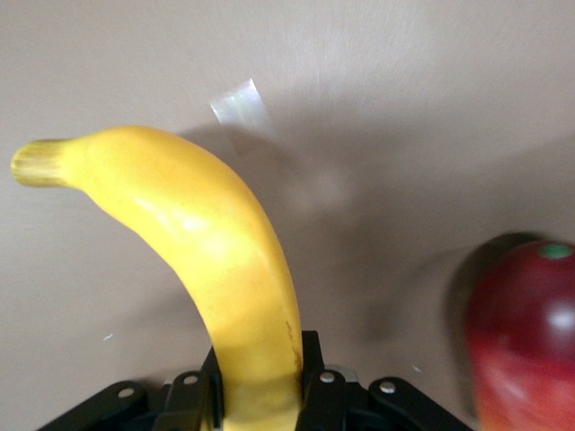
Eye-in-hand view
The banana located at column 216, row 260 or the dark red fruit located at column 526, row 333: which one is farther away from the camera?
dark red fruit

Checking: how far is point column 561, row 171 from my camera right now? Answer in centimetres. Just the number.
16.5

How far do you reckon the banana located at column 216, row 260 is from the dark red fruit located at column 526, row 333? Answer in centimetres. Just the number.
12.8

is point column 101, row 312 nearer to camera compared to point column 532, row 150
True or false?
false

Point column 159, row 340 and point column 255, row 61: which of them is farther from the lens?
point column 159, row 340

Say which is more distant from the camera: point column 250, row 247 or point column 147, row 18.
point column 147, row 18

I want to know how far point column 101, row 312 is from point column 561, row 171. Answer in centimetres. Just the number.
26.5

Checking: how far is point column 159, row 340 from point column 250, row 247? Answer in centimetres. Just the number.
14.4

